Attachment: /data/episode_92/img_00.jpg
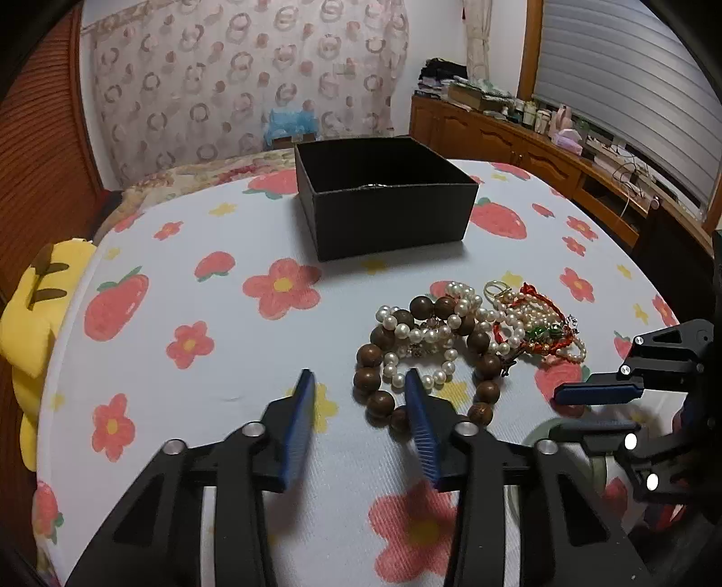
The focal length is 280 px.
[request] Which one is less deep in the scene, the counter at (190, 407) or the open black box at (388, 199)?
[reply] The counter, it seems.
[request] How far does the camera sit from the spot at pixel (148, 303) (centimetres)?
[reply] 17.2 cm, roughly.
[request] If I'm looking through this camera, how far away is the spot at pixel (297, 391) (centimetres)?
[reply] Estimated at 10.3 cm.
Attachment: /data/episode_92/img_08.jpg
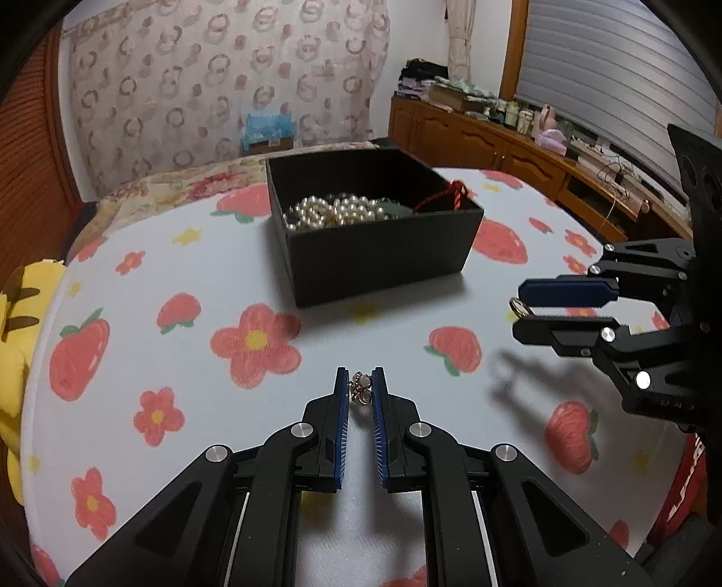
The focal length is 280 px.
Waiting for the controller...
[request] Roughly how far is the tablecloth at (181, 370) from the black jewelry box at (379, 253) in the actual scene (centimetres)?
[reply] roughly 13.6 cm
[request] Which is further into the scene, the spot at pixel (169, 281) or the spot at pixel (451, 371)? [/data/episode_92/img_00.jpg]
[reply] The spot at pixel (169, 281) is deeper.
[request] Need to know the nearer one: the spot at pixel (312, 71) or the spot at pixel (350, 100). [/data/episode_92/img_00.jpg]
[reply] I'd say the spot at pixel (312, 71).
